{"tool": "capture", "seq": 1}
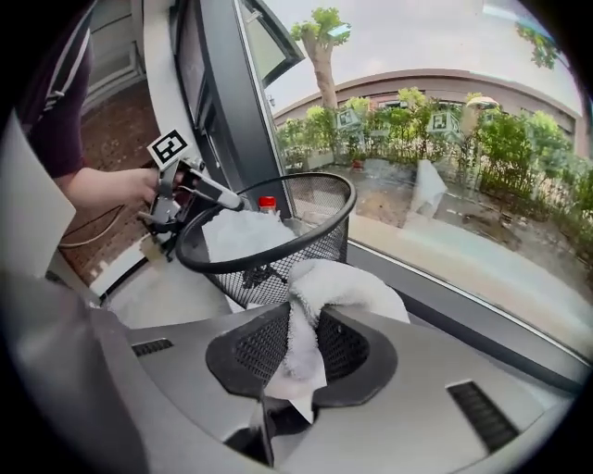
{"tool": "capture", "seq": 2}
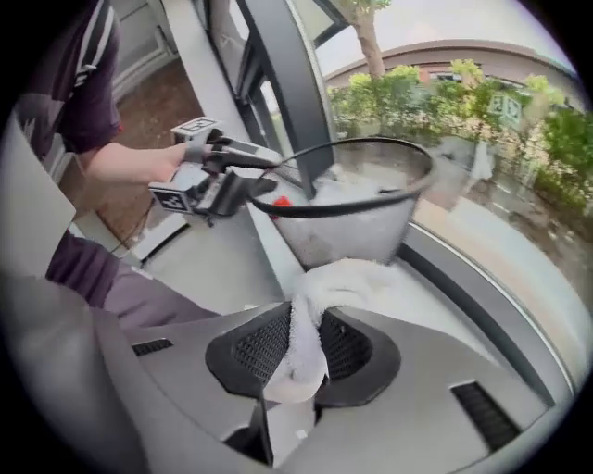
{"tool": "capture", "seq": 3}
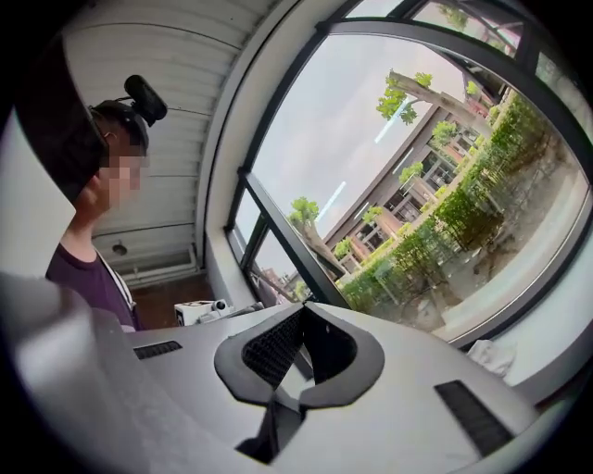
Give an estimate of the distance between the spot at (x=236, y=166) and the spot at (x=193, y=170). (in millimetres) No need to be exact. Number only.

443

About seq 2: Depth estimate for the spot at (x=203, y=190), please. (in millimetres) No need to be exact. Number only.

176

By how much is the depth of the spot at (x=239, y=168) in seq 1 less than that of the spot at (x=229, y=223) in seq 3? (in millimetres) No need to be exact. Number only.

1198

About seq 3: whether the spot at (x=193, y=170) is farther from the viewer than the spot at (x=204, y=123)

Yes

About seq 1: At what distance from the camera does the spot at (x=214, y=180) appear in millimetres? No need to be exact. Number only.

906

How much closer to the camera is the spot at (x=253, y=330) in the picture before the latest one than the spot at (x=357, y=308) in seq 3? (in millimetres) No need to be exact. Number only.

710

